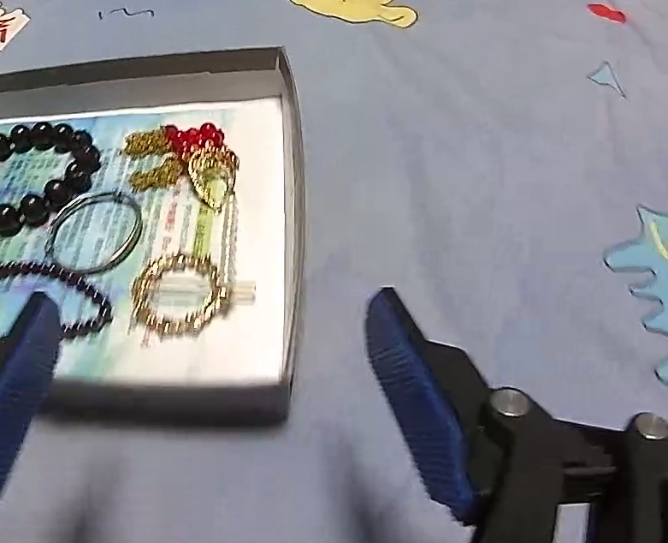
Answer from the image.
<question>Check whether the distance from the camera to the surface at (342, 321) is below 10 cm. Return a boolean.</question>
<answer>False</answer>
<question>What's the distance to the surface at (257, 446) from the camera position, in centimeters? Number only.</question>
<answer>18</answer>
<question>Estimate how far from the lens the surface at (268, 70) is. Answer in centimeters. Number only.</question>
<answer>27</answer>
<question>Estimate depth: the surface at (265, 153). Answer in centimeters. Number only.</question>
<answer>26</answer>
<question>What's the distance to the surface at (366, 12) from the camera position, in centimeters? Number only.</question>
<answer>36</answer>
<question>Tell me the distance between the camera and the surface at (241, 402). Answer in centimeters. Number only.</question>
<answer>17</answer>
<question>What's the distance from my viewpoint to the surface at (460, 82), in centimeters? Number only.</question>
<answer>31</answer>
